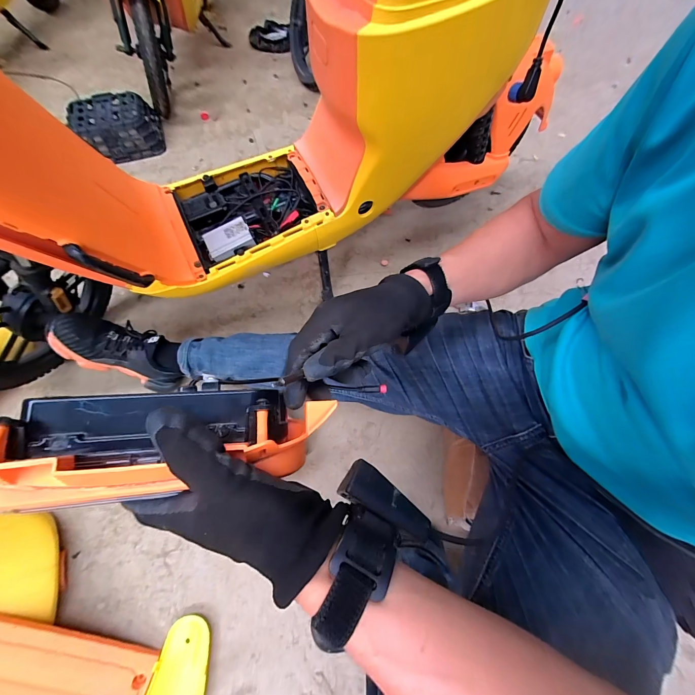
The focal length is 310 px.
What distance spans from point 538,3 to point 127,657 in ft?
4.101

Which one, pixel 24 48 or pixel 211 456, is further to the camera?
pixel 24 48

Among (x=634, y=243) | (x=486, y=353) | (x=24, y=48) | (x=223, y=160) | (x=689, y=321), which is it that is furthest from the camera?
(x=24, y=48)

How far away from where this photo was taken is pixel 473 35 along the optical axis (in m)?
0.444

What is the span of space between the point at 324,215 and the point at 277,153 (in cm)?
21.7

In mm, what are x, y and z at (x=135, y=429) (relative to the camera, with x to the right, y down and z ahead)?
(-148, 58, 215)

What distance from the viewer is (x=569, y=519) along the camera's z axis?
30.0 centimetres

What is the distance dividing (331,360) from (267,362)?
37.0 cm

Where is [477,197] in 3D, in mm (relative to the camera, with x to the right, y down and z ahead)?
(441, -508, 1039)

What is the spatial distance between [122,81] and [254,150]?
847 mm

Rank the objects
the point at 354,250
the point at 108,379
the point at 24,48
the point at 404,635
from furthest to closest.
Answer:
the point at 24,48, the point at 354,250, the point at 108,379, the point at 404,635

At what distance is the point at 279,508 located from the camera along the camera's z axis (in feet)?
0.602

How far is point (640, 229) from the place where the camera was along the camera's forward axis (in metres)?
0.207

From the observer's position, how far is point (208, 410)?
0.227 metres

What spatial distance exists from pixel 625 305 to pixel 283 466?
0.924 feet

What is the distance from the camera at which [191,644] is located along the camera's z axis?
545mm

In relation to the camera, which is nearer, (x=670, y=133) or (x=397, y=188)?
(x=670, y=133)

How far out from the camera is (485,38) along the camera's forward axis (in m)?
0.462

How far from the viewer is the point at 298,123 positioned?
1315mm

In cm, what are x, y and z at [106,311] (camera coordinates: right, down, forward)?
(-68.6, -10.2, 87.1)

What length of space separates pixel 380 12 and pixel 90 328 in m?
0.718

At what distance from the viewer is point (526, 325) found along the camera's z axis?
16.74 inches
